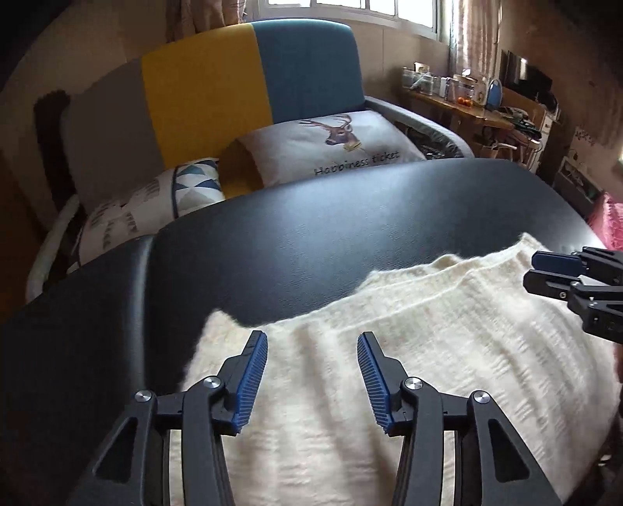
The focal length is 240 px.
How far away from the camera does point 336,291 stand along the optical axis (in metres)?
0.211

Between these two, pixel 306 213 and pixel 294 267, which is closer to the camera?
pixel 294 267

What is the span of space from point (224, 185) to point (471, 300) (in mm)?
709

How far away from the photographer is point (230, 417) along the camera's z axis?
0.067 m

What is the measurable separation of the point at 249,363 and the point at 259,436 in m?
0.069

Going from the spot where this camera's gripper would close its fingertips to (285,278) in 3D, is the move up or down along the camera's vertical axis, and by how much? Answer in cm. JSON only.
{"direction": "up", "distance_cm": 3.1}

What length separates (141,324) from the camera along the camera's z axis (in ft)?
0.651

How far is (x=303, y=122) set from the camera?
629 millimetres

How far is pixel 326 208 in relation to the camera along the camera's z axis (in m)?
0.284

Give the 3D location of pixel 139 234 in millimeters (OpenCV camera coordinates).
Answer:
(-399, -93, 454)

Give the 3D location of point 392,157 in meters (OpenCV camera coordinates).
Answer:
(0.247, -0.350, 0.635)

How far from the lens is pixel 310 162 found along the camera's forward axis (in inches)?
22.75

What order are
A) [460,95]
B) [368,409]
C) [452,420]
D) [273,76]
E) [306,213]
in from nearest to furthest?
1. [452,420]
2. [368,409]
3. [306,213]
4. [273,76]
5. [460,95]

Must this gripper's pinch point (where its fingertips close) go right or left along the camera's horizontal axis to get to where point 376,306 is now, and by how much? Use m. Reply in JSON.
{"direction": "right", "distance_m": 0.051}

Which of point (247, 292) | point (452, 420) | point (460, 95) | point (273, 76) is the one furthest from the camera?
point (460, 95)

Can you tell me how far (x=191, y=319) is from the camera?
7.88 inches

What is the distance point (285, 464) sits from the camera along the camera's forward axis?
0.359ft

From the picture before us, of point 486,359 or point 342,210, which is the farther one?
point 342,210

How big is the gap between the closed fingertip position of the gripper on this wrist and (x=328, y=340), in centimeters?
3.7

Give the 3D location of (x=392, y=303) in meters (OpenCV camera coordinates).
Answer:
(0.064, 0.023, 0.178)

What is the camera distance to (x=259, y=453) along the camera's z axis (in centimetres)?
11.5

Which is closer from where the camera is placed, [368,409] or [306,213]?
[368,409]

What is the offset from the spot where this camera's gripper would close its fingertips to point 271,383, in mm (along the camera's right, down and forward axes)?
(-26, 40, 19)

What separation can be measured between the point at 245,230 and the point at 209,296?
3.66 inches

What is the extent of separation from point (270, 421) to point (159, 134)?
32.19 inches

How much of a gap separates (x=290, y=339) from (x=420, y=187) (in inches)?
11.42

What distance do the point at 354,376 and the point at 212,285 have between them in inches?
6.23
